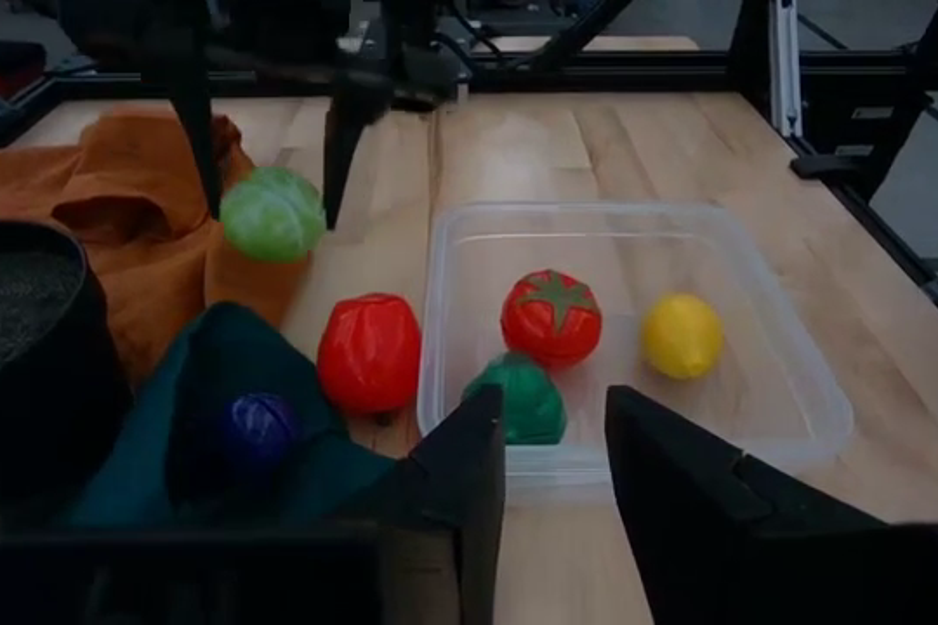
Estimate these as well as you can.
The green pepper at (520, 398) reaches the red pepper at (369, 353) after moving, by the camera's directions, 71 mm left, 19 mm up and 18 mm forward.
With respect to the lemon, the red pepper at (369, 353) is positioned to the left in the frame.
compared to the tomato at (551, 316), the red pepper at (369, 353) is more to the left in this shot.
